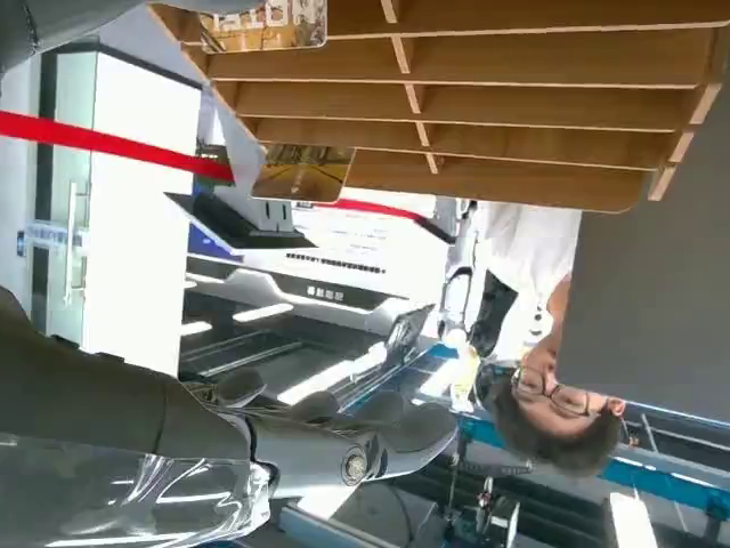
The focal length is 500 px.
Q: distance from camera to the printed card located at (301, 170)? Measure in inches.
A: Looks like 10.4 inches.
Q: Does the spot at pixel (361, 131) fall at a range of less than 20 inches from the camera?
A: yes
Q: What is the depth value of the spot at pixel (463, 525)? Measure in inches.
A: 90.5 inches or so.
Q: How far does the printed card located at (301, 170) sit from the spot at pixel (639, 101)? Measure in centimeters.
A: roughly 15.4 centimeters
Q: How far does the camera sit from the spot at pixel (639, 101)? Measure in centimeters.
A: Approximately 19.0 centimeters.
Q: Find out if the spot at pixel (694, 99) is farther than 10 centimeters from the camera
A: yes
